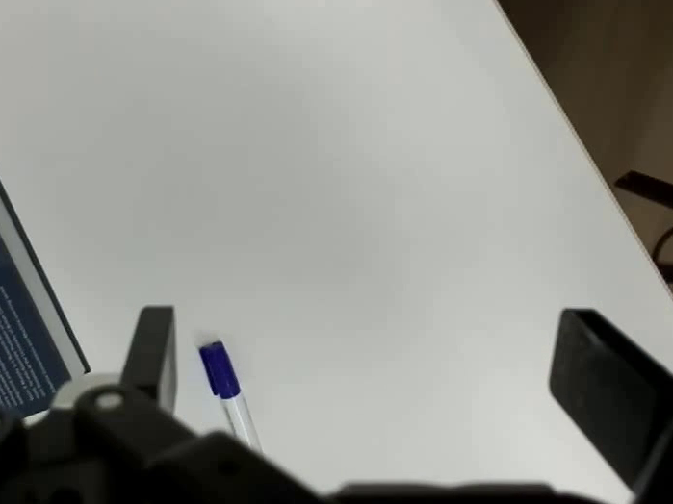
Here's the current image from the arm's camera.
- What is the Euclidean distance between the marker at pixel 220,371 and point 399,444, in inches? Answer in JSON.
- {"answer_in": 5.6}
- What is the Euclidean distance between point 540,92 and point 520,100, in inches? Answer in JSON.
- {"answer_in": 0.5}
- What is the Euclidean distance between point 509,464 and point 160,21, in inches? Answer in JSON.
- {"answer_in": 15.4}
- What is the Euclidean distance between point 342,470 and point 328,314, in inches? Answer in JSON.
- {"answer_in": 4.9}
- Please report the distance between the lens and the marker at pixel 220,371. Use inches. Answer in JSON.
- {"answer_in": 18.8}
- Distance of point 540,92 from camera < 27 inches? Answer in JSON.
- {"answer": true}
